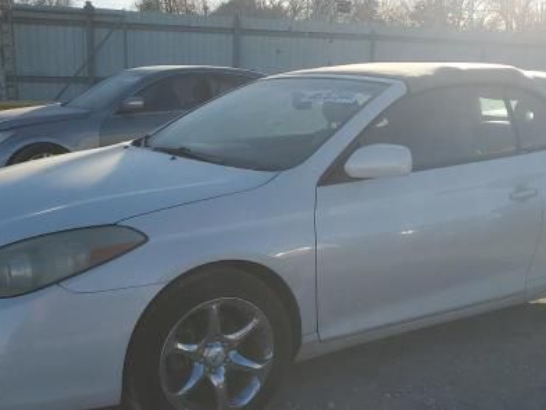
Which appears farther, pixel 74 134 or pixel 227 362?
pixel 74 134

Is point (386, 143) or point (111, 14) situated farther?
point (111, 14)

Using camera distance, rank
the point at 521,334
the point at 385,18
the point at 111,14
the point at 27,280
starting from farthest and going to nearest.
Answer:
1. the point at 385,18
2. the point at 111,14
3. the point at 521,334
4. the point at 27,280

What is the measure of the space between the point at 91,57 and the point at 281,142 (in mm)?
13144

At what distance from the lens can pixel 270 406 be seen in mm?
3361

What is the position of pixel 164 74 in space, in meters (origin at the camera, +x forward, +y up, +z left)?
(8.49, 1.46, 1.21)

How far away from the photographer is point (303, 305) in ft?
10.5

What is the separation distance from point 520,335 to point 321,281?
176 cm

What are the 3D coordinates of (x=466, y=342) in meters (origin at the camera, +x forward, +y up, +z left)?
(4.21, -0.79, -1.11)

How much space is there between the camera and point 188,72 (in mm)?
8588

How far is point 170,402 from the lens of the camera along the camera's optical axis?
2.94 metres

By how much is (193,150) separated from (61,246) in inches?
47.1

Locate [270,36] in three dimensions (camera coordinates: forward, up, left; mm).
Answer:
(17648, 3902, 60)

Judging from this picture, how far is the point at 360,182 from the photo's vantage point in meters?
3.36

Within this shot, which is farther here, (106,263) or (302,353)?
(302,353)

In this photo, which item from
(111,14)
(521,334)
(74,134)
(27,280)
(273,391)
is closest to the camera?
(27,280)

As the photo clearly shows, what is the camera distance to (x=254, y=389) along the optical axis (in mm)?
3143

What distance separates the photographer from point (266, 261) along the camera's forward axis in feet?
9.97

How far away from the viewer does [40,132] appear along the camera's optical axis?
7.84 m

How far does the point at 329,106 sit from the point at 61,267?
1665mm

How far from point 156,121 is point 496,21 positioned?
143 feet

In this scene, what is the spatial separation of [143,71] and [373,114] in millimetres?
5555

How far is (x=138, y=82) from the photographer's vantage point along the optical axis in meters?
8.36
